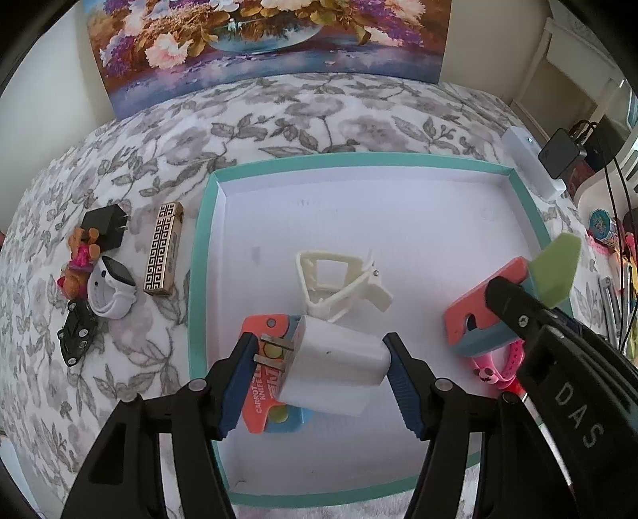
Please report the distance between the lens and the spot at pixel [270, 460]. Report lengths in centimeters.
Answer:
I'd say 12.4cm.
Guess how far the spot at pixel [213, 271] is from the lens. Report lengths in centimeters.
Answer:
Its depth is about 16.4cm.
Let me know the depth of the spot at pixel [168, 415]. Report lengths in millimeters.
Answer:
Approximately 61mm.
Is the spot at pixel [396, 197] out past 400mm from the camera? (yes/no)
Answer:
No
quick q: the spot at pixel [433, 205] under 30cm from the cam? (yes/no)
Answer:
Yes
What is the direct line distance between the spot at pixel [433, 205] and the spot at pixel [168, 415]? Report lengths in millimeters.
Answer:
About 223mm.
